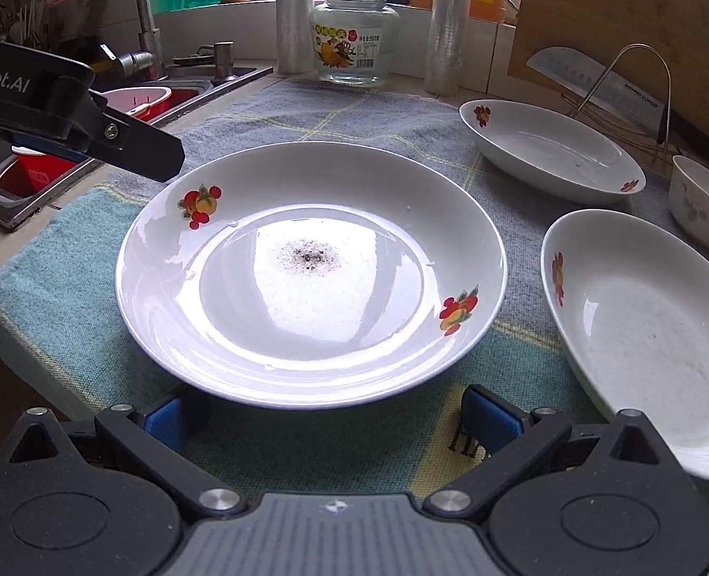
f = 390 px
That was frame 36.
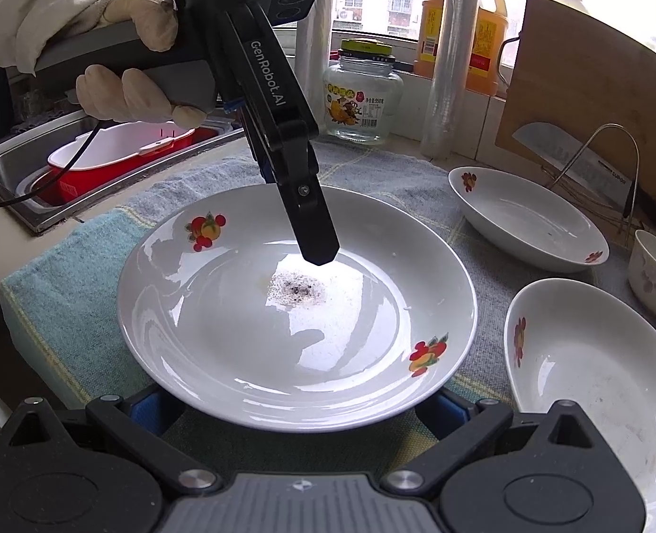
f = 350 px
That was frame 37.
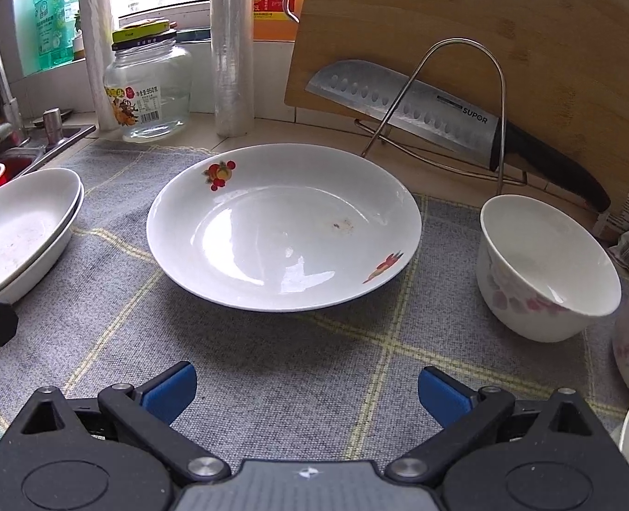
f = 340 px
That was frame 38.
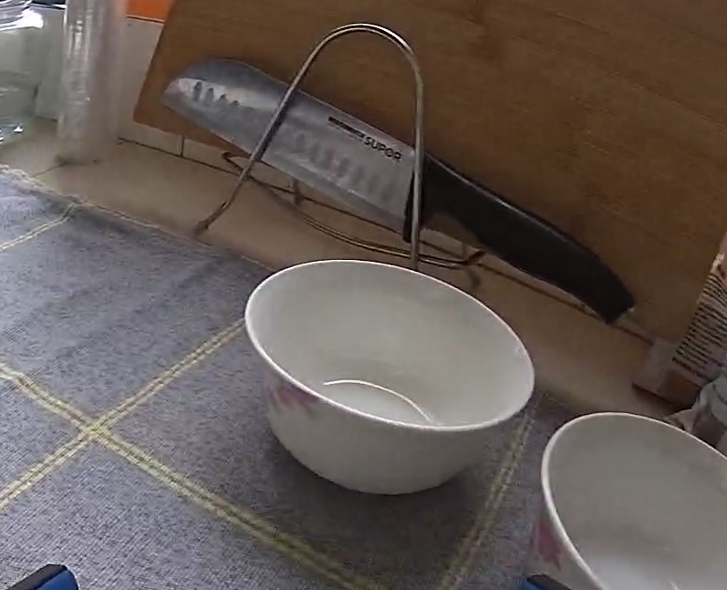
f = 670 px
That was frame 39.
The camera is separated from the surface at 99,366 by 0.284 meters.
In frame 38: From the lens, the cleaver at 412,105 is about 0.270 meters away.
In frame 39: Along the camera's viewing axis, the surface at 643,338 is 0.429 meters out.
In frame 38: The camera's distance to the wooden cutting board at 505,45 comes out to 0.225 meters.
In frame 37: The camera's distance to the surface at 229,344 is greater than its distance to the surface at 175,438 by 0.024 meters.
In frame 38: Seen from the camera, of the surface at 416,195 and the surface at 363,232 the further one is the surface at 416,195.
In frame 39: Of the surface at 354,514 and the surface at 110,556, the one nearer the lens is the surface at 110,556.
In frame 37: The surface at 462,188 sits 0.342 meters from the camera.
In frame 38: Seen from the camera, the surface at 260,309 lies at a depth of 0.156 meters.
